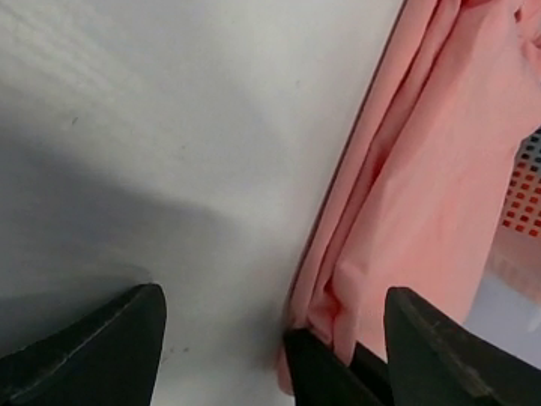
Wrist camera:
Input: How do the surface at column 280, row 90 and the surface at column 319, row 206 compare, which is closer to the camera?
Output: The surface at column 280, row 90.
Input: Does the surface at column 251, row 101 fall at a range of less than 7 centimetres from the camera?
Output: Nope.
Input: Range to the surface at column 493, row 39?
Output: Approx. 22.2 centimetres.
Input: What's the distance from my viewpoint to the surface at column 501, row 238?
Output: Approx. 57.2 centimetres.
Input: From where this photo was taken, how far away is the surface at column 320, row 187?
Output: Approx. 21.9 centimetres.
